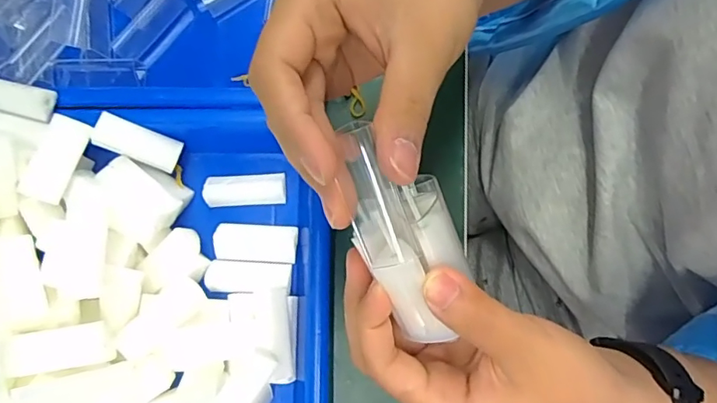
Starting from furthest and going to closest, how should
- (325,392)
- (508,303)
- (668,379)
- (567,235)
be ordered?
(508,303) → (567,235) → (325,392) → (668,379)

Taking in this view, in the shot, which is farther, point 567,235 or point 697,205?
point 567,235

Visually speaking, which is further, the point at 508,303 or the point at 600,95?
the point at 508,303

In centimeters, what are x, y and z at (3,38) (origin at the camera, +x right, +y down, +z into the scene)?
(-21.1, -9.7, 30.2)

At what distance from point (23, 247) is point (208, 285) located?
9.1 cm

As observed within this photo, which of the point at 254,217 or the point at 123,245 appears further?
the point at 254,217

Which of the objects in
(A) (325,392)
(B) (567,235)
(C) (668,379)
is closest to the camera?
(C) (668,379)

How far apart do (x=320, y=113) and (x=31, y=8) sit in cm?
23.1

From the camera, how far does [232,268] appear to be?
290 mm

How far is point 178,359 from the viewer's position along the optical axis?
9.94 inches

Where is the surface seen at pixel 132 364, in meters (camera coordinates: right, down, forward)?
(-0.108, 0.078, 0.243)

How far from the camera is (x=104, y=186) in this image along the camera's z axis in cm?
27.4

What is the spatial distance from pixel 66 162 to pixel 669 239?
1.093 ft

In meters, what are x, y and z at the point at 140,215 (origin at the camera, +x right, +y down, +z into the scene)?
(-0.116, 0.008, 0.270)

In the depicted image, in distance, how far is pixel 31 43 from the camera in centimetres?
30.8

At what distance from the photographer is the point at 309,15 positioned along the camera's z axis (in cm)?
17.9

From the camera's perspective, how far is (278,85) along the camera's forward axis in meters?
0.17

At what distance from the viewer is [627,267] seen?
349 millimetres

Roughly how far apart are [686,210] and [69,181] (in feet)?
1.06

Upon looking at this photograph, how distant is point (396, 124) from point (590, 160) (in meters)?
0.24

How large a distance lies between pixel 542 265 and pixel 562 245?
0.04 metres

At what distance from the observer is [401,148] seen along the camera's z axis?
17.0 centimetres

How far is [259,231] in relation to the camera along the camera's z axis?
0.968 ft
